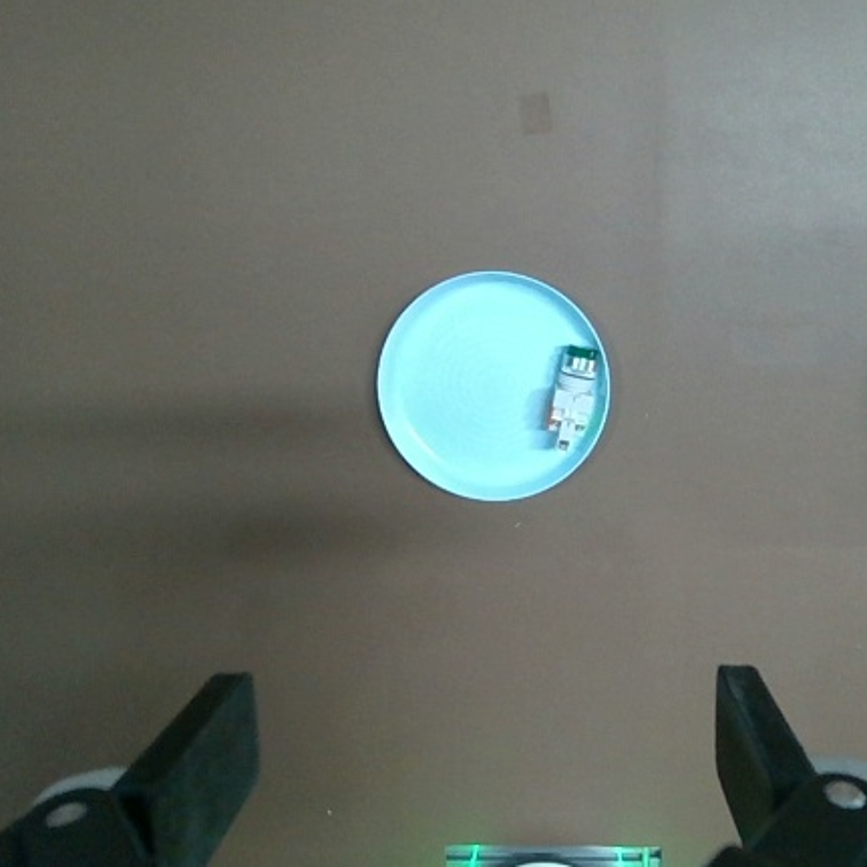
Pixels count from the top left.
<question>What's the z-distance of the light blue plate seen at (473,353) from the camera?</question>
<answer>630 millimeters</answer>
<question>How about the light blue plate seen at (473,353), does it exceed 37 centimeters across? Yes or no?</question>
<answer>no</answer>
